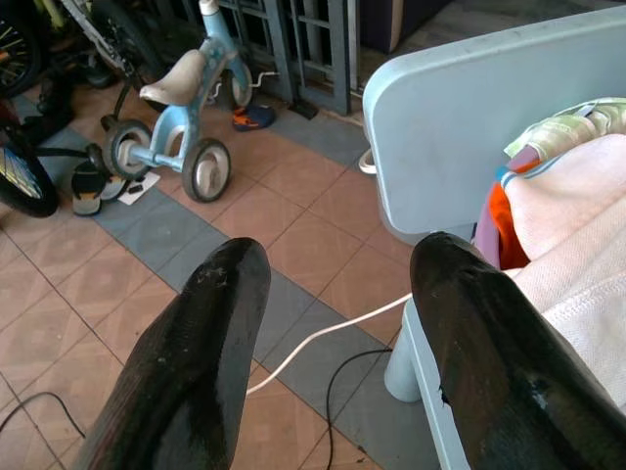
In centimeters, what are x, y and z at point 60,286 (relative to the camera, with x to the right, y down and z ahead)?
(-66.8, 13.2, 103.2)

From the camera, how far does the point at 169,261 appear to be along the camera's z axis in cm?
103.9

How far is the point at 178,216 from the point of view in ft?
3.674

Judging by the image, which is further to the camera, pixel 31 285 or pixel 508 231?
pixel 31 285

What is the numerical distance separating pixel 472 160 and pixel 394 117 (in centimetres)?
9.2

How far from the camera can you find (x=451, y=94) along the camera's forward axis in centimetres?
33.2

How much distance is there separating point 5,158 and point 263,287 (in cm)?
129.1

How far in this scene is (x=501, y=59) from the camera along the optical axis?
321mm

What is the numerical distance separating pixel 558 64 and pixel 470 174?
0.112 metres

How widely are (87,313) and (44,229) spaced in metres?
0.346

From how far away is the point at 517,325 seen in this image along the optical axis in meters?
0.063

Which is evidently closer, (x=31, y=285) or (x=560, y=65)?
(x=560, y=65)

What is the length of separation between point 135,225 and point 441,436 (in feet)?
3.145

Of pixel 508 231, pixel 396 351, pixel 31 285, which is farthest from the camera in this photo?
pixel 31 285

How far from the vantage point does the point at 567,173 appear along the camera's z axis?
10.27 inches

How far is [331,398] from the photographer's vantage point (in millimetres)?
819

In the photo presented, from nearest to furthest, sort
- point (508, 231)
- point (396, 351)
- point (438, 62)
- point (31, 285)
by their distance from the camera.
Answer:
point (508, 231), point (438, 62), point (396, 351), point (31, 285)

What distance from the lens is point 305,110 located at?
1.304 m

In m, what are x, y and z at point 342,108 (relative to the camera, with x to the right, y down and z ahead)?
(0.082, -0.400, 1.253)

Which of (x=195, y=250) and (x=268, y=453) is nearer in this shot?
(x=268, y=453)

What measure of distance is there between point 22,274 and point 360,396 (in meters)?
0.941

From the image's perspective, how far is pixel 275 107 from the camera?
1.342m

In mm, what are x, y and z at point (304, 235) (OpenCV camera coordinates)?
(-31, 0, 1041)
